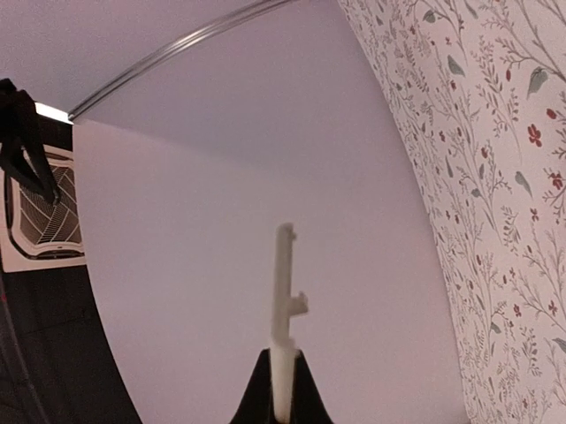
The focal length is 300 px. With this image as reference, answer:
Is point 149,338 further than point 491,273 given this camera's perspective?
Yes

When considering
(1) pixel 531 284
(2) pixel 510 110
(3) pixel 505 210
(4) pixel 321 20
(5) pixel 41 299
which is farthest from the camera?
(5) pixel 41 299

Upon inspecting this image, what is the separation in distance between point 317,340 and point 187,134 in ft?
1.937

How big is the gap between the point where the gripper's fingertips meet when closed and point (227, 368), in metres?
0.696

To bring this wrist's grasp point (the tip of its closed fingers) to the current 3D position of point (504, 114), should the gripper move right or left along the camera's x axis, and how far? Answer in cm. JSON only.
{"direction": "right", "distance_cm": 18.0}

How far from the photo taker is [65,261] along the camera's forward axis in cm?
88.3

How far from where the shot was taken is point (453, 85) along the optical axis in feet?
0.862

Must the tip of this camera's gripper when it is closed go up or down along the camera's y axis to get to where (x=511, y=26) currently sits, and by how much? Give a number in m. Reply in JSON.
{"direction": "up", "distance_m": 0.171}

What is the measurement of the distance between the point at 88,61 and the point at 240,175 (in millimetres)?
561

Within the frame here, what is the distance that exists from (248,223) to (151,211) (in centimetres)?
27.7

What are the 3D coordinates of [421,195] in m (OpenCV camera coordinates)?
(0.293, -0.025, 0.582)

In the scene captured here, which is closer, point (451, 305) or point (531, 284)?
point (531, 284)

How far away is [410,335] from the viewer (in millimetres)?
577

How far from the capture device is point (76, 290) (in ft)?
2.960

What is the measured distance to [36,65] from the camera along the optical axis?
1.877 feet

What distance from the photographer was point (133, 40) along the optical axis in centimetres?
66.6

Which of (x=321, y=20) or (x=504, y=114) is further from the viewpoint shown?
(x=321, y=20)

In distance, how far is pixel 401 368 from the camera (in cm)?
57.7

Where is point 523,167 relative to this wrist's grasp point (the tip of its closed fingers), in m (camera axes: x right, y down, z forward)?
(0.193, -0.084, 0.091)

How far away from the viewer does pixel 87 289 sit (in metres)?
0.912

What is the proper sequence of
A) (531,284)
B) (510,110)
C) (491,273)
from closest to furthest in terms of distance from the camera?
(510,110), (531,284), (491,273)

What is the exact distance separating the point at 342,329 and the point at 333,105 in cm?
49.4

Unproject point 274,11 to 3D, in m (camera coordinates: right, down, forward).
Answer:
(-0.015, -0.526, 0.691)

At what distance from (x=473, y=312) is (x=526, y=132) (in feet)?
1.134

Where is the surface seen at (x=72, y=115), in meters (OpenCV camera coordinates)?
(-0.727, -0.324, 0.855)

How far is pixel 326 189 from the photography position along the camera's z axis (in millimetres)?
637

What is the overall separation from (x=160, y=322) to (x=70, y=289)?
1.530 ft
